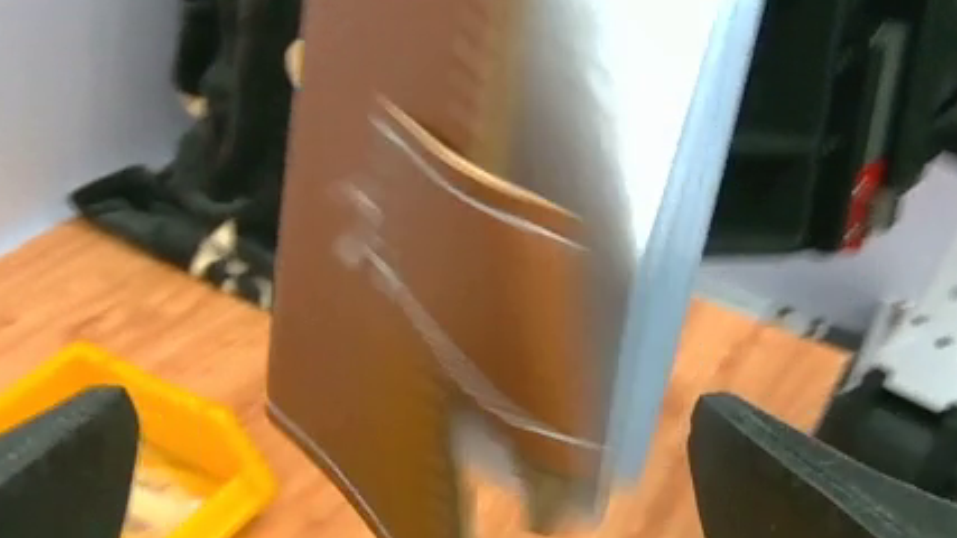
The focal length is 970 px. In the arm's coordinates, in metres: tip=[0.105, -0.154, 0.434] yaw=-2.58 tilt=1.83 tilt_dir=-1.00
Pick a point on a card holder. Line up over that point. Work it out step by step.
Card holder: at (453, 249)
Going straight down, the gripper lands at: (406, 401)
Offset right in the image ≈ 0.006 m
Offset up in the image ≈ -0.010 m (measured parallel to the ground, though from here the point appears above the landing spot)
Image right, in the arm's axes = (cos(yaw), sin(yaw)) = (cos(-2.58), sin(-2.58)) = (-0.846, -0.533)
Image up, in the arm's axes = (-sin(yaw), cos(yaw)) = (0.533, -0.846)
Move = offset right × image right + offset up × image up = 0.006 × (-0.846, -0.533) + (-0.010) × (0.533, -0.846) = (-0.010, 0.005) m
Goal = tip + move = (0.105, -0.154) + (-0.010, 0.005) = (0.095, -0.149) m
Distance to move = √((-0.010)² + 0.005²) = 0.011 m
Lined up before moving (within 0.02 m)? 0.011 < 0.02, so yes
